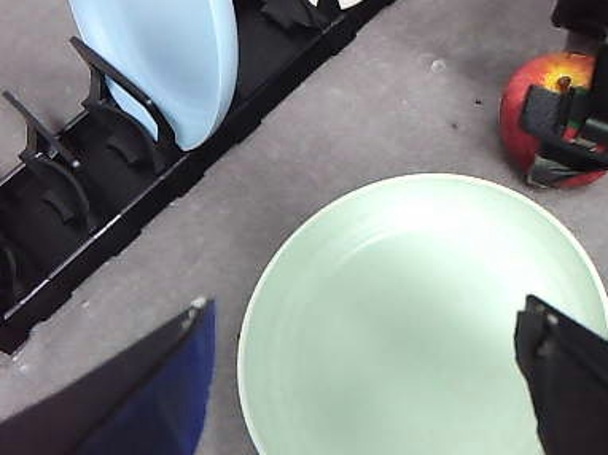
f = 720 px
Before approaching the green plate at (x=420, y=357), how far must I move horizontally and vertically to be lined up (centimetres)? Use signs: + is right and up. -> (2.9, -16.3)
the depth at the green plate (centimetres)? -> 40.1
